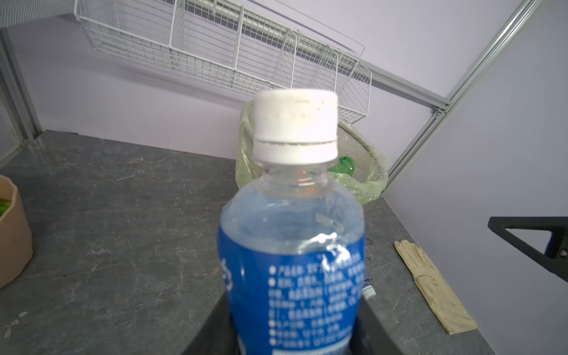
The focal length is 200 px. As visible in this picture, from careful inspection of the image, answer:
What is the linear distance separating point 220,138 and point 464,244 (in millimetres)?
846

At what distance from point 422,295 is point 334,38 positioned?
0.703 meters

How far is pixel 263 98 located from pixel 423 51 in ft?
2.500

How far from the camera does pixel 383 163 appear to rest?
1.161 ft

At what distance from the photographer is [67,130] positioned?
1.714 ft

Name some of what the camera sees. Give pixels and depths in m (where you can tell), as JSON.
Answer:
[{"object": "plastic bottle", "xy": [292, 245]}, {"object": "pale glove", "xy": [436, 285], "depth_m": 0.579}]

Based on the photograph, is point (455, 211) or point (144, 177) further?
point (455, 211)

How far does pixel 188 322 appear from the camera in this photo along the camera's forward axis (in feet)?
1.088

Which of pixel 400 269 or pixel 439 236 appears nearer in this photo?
pixel 400 269

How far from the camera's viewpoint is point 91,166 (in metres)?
0.472

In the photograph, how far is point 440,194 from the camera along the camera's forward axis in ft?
2.404

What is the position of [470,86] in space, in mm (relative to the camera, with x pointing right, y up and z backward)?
(628, 283, -684)

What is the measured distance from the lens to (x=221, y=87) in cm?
55.2

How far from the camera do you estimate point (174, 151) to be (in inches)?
23.99

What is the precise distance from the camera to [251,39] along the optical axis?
49.6 cm

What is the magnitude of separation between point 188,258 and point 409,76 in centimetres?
79.0

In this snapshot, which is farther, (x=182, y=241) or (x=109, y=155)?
(x=109, y=155)

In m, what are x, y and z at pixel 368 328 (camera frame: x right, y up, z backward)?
(0.025, -0.045, -0.063)
